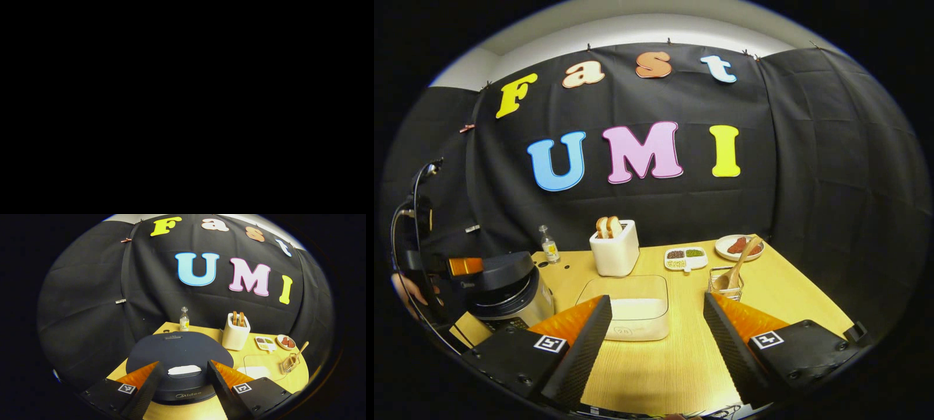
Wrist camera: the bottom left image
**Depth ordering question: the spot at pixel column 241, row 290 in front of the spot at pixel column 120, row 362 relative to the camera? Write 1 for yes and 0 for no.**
1

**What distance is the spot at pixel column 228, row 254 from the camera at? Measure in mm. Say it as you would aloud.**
five hundred fifty-three millimetres

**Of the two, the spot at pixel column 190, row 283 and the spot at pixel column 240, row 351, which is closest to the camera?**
the spot at pixel column 240, row 351

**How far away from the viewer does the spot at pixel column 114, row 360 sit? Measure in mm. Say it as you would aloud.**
six hundred sixty-three millimetres

